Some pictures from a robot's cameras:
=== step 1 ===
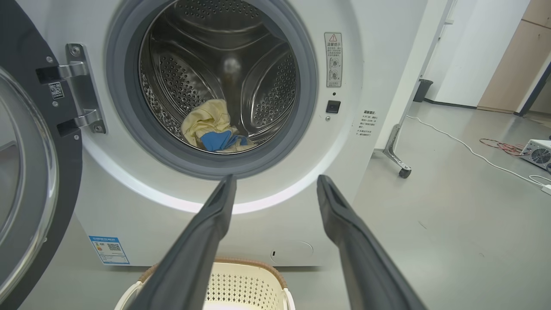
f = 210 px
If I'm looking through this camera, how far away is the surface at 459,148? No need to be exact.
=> 1.59 m
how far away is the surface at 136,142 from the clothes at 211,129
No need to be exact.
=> 0.16 m
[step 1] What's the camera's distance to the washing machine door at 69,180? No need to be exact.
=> 0.28 m
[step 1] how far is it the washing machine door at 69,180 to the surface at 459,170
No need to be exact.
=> 1.70 m
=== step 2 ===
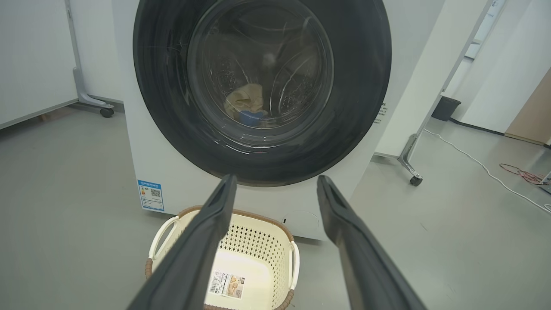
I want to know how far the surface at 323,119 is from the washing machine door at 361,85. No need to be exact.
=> 0.10 m
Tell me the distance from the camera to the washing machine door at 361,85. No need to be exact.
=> 0.39 m
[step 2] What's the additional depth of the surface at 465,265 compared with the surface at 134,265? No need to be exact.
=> 0.21 m
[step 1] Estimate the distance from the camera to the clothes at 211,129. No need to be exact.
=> 0.48 m
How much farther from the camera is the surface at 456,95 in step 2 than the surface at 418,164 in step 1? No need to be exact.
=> 2.05 m
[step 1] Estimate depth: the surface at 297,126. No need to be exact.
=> 0.37 m
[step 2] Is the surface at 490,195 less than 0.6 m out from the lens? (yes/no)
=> no
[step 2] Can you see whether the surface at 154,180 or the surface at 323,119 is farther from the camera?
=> the surface at 154,180
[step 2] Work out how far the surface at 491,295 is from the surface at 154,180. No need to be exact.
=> 1.07 m
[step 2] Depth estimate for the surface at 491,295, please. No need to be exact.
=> 0.61 m
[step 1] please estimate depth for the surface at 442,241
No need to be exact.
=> 0.73 m
